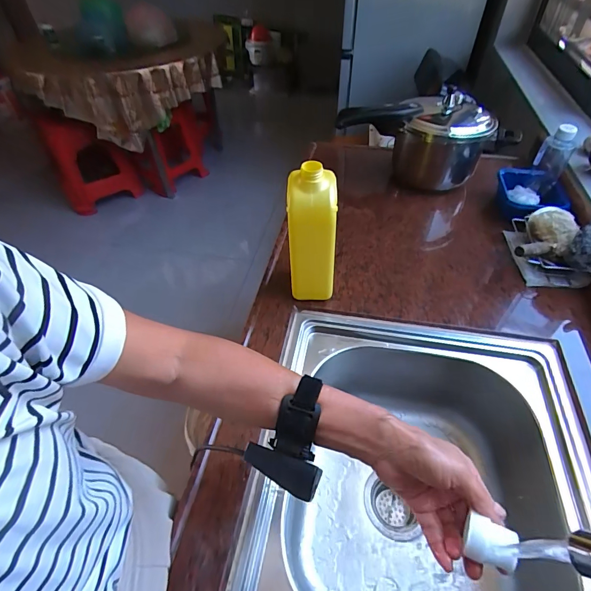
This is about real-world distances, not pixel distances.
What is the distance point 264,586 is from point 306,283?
0.398 m

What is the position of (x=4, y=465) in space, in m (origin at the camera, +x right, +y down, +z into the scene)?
(-0.153, 0.089, 0.199)

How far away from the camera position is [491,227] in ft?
2.499

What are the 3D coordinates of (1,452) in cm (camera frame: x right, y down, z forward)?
(-15.3, 8.1, 19.7)

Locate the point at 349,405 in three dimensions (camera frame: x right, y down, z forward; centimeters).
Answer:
(4.9, 9.7, 32.9)

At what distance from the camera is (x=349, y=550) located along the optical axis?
0.591 m

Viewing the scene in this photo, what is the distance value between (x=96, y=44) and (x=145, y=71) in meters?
0.692

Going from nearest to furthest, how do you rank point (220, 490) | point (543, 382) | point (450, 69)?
point (220, 490) < point (543, 382) < point (450, 69)

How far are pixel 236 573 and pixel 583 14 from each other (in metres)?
1.780

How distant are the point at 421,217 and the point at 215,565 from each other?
698 millimetres

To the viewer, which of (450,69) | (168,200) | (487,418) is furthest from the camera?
(168,200)

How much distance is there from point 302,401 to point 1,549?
207mm

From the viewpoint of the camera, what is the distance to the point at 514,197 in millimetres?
755

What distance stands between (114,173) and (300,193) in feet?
6.595

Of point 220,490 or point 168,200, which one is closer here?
point 220,490

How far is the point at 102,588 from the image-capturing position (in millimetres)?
286

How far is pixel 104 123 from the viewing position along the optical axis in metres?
1.858

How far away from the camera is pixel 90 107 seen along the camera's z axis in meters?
1.795

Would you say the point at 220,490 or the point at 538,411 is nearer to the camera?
the point at 220,490

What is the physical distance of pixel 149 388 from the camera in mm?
322

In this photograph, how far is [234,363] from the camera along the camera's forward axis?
1.116 feet

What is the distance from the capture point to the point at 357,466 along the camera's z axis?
2.199ft

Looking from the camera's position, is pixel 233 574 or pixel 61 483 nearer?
pixel 61 483
